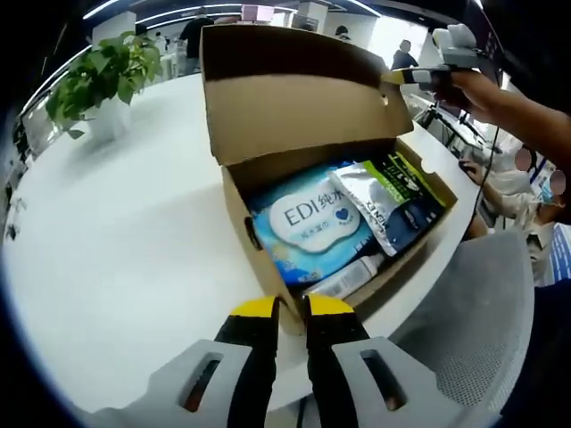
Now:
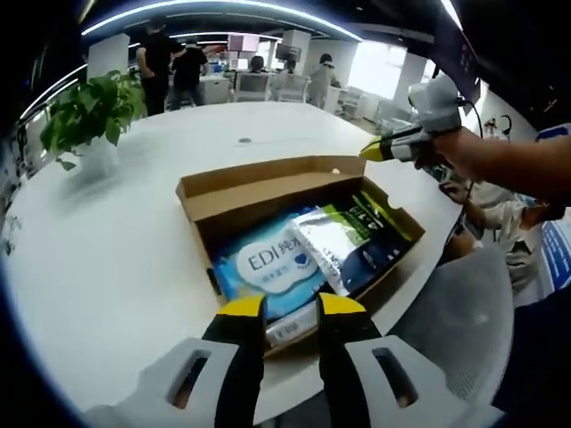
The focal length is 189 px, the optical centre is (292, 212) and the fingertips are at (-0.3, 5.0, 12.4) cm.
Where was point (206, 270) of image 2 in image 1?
[243, 222]
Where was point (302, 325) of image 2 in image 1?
[345, 289]
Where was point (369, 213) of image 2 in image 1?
[406, 174]
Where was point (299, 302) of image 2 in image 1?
[341, 262]
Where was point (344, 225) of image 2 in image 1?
[384, 182]
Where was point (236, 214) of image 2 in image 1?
[273, 161]
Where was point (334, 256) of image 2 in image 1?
[379, 212]
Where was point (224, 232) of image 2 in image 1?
[256, 184]
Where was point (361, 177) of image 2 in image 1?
[395, 139]
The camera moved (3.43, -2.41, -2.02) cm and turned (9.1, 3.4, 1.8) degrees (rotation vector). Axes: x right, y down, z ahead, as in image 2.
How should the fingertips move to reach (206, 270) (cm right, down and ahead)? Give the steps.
Same point in image 1: (243, 222)
Lens distortion: too large to triangulate
Depth by eye: about 15.3 cm
Right of the camera: about -7.8 cm
Down from the camera: about 5.3 cm
From the fingertips = (right, down, depth) - fingertips = (-7.8, 5.3, 15.3) - (-0.3, 5.0, 12.4) = (-7.5, 0.3, 2.9) cm
Would the fingertips close on that exact spot? no
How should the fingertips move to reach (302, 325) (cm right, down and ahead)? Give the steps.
Same point in image 1: (345, 289)
Lens distortion: too large to triangulate
Depth by eye: about 18.2 cm
Right of the camera: about 1.1 cm
Down from the camera: about 12.6 cm
From the fingertips = (right, down, depth) - fingertips = (1.1, 12.6, 18.2) - (-0.3, 5.0, 12.4) = (1.4, 7.6, 5.8) cm
Would the fingertips close on that exact spot? no
